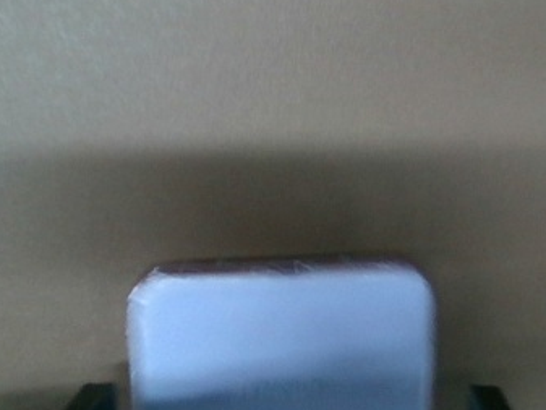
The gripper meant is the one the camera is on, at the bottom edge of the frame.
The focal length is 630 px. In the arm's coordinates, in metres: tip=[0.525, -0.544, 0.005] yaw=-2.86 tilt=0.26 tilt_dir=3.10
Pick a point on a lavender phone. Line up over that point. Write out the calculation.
Lavender phone: at (277, 392)
Where the gripper would land: (292, 403)
Error right in the image ≈ -0.007 m
Error up in the image ≈ 0.017 m
Image right, in the arm's axes = (cos(yaw), sin(yaw)) = (cos(-2.86), sin(-2.86)) = (-0.961, -0.278)
Image up, in the arm's axes = (-sin(yaw), cos(yaw)) = (0.278, -0.961)
Move = error right × image right + error up × image up = -0.007 × (-0.961, -0.278) + 0.017 × (0.278, -0.961) = (0.011, -0.014) m
Target = tip + move = (0.525, -0.544) + (0.011, -0.014) = (0.536, -0.558) m
Length of the move = √(0.011² + (-0.014)²) = 0.018 m
Lined up before the move (within 0.02 m)? 0.018 < 0.02, so yes
